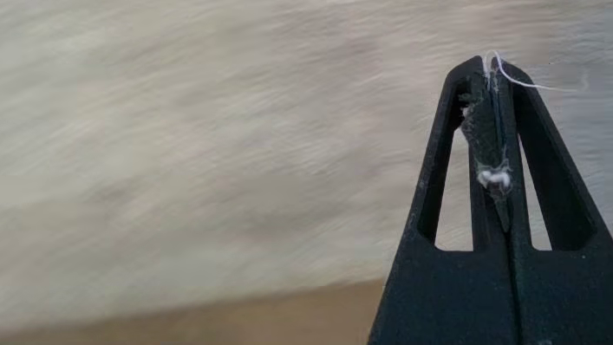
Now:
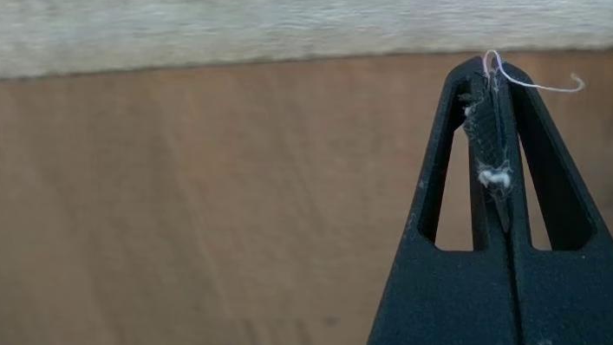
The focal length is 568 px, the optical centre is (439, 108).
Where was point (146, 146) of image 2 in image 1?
out of view
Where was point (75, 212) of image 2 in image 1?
out of view
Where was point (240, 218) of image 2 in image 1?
out of view
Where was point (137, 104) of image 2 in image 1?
[205, 333]
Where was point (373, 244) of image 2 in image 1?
out of view
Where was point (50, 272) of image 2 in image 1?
out of view
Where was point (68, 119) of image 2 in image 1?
out of view
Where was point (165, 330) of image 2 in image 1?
out of view
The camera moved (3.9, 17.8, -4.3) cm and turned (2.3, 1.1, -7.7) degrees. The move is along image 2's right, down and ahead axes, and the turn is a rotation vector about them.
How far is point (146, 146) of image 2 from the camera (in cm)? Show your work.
Same point in image 1: out of view, so can't triangulate
Estimated depth ≈ 51.1 cm
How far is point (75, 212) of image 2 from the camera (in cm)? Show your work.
Same point in image 1: out of view, so can't triangulate
Estimated depth ≈ 54.9 cm
